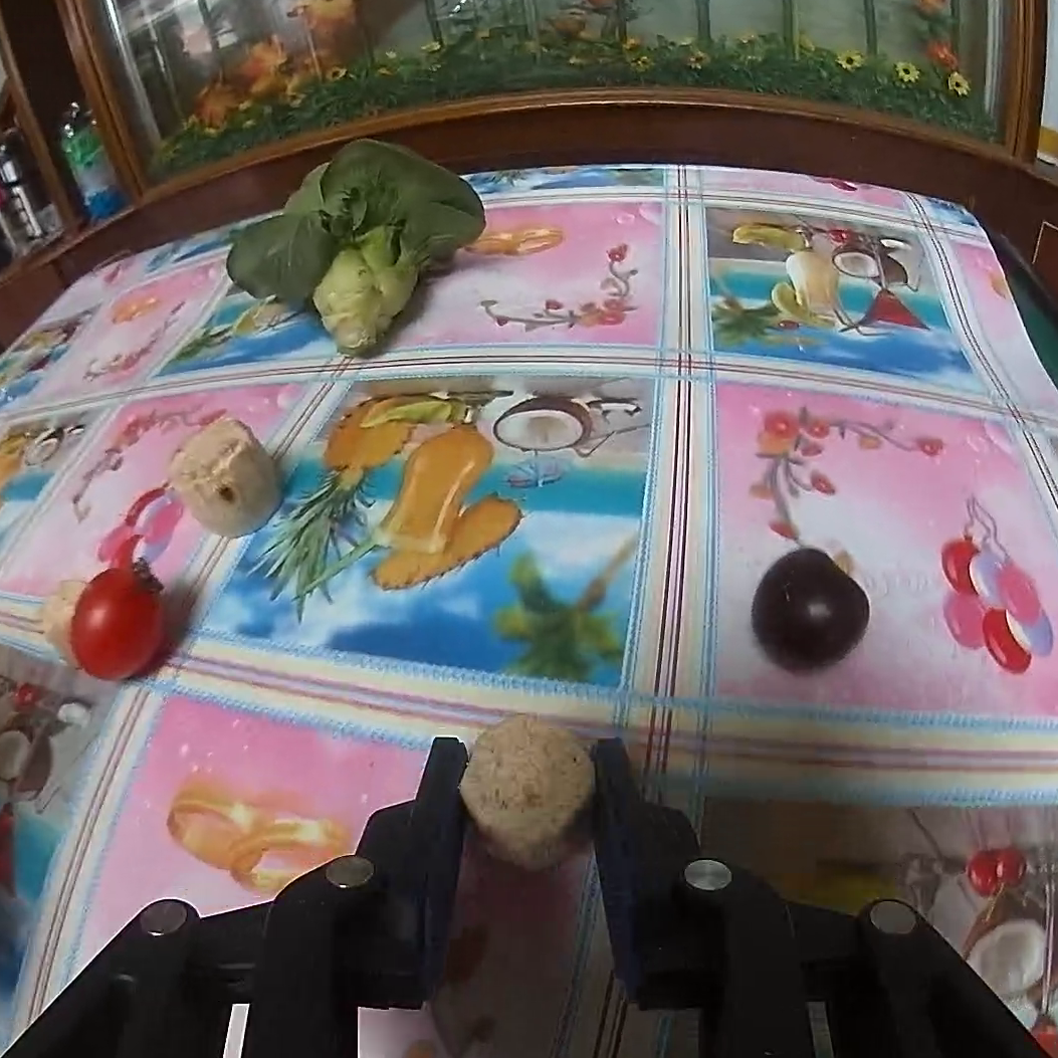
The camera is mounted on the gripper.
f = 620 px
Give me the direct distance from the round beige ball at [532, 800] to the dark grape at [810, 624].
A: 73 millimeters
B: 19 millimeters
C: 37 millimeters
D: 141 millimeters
A
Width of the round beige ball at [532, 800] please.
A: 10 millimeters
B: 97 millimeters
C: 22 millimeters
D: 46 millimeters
C
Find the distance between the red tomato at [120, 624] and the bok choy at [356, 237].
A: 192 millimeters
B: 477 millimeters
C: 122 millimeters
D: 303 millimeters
A
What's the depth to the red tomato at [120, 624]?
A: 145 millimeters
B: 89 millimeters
A
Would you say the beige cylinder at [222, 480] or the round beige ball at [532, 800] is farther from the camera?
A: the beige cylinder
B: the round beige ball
A
